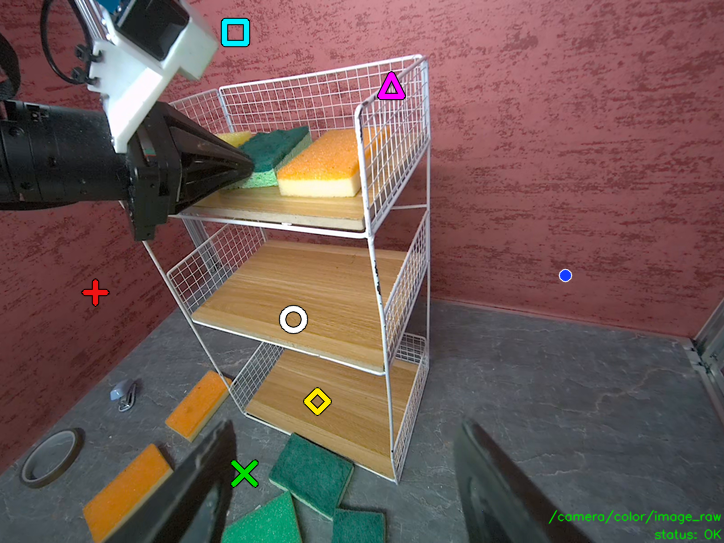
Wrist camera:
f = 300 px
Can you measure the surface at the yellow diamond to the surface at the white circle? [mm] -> 242 millimetres.
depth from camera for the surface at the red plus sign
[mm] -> 696 millimetres.
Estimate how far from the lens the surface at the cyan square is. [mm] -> 542 millimetres.
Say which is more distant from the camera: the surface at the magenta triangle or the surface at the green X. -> The surface at the green X.
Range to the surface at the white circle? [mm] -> 383 millimetres.
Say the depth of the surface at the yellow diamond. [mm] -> 560 millimetres.
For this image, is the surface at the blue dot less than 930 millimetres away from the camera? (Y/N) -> Y.
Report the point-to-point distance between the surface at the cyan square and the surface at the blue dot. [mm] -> 752 millimetres.
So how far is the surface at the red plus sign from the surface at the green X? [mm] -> 561 millimetres.
